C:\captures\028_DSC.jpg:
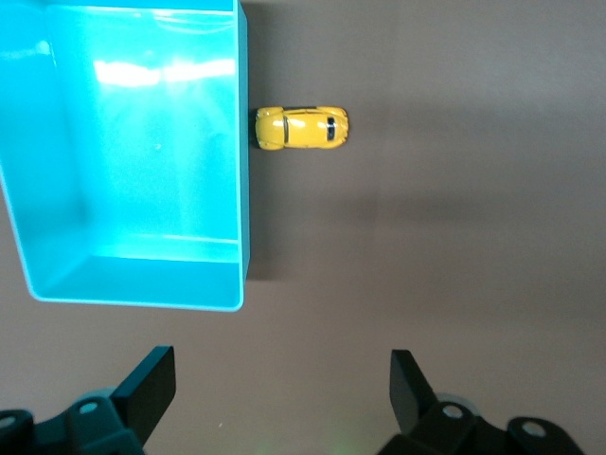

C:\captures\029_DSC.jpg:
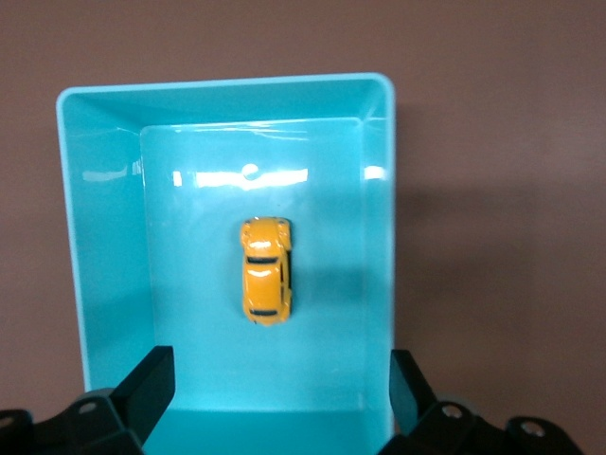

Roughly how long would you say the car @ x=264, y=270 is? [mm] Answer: 104
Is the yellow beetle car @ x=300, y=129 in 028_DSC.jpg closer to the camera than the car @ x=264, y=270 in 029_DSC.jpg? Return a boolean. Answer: False
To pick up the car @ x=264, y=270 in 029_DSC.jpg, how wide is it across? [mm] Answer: 44
